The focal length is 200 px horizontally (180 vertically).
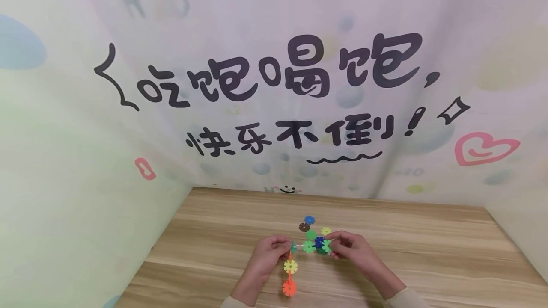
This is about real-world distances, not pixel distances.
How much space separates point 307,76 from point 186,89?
276 mm

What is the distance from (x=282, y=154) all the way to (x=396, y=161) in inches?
12.75

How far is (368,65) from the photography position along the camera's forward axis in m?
0.392

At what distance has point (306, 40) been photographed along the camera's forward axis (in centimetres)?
38.4

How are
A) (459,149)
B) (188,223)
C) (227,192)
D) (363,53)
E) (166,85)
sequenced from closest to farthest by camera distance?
(363,53) → (166,85) → (459,149) → (188,223) → (227,192)

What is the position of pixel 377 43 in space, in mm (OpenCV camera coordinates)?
(184, -218, 366)

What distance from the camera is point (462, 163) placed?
555mm

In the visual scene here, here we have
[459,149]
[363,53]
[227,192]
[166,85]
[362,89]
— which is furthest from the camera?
[227,192]

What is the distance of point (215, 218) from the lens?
0.681m

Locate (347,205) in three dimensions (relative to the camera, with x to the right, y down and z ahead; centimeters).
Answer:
(24.7, 19.5, 69.5)

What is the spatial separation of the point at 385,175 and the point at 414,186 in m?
0.116

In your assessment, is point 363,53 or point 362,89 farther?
point 362,89

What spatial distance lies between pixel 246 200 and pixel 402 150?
525 millimetres

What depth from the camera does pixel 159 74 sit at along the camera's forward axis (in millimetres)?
457

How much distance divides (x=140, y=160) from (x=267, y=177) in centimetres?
37.5

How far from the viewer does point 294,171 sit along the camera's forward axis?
25.57 inches

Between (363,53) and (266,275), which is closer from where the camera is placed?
(363,53)

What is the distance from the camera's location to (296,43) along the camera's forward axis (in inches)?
15.40

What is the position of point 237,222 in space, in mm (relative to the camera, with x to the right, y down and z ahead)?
(-121, 248, 665)

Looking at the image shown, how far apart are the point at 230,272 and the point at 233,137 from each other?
15.54 inches

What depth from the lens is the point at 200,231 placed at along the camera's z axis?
0.648 metres

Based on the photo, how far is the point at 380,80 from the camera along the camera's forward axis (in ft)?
1.336

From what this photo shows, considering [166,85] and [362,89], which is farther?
[166,85]
